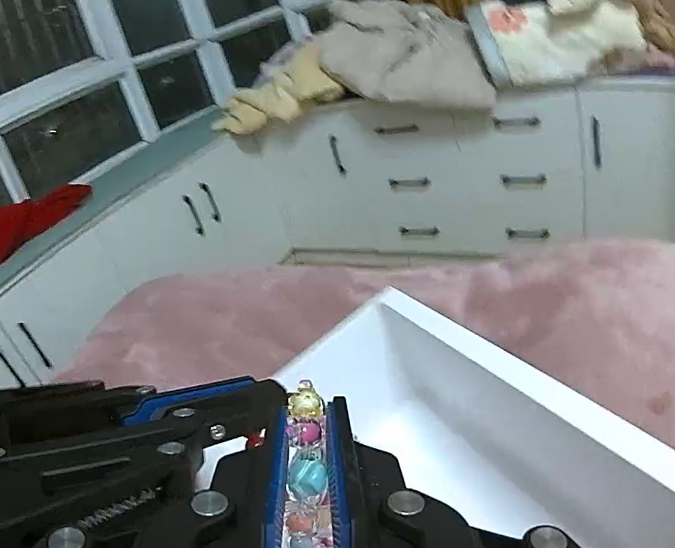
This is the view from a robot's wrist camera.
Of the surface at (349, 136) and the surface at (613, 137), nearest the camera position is the surface at (613, 137).
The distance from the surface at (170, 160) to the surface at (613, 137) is 4.2 ft.
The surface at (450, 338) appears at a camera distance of 0.9 ft.
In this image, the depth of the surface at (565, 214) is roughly 4.0 ft.
